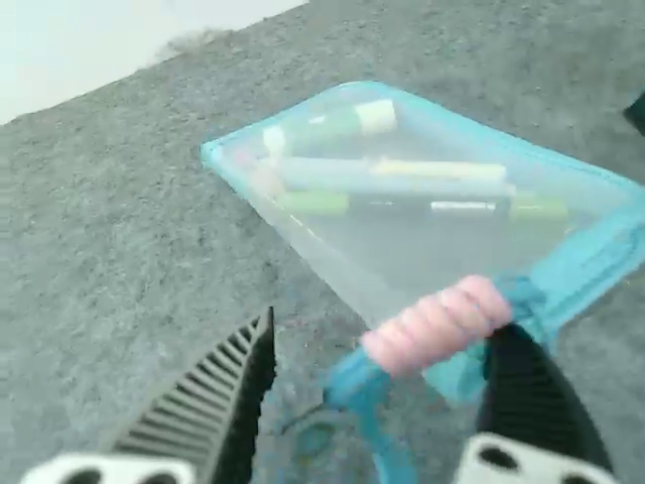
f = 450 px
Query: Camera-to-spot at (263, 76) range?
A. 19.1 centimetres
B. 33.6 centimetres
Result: B
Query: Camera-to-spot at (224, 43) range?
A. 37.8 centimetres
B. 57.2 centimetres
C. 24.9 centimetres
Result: A
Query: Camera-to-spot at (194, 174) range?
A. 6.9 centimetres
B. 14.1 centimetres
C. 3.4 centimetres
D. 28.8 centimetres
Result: D
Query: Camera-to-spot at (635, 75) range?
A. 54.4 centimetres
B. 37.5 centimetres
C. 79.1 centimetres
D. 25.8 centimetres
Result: D
